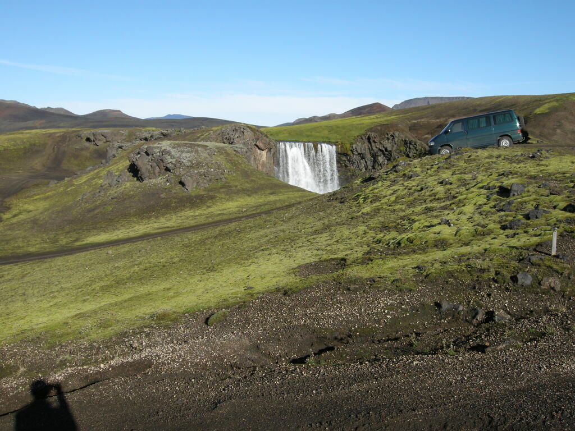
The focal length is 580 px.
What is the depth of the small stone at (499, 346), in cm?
440.0
